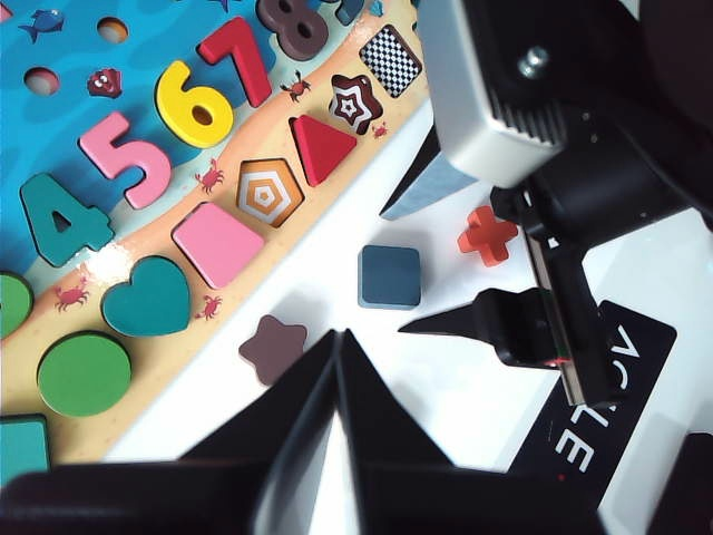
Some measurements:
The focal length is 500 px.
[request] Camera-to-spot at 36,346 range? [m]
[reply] 0.208 meters
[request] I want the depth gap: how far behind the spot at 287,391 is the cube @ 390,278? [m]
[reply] 0.179 meters
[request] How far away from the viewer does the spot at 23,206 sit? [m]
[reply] 0.207 meters
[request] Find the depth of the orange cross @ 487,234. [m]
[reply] 0.288 meters
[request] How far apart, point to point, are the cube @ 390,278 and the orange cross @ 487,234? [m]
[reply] 0.065 meters
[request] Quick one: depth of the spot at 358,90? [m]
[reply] 0.289 meters
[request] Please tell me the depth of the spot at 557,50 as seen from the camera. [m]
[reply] 0.120 meters
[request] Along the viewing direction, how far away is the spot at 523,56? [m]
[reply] 0.117 meters
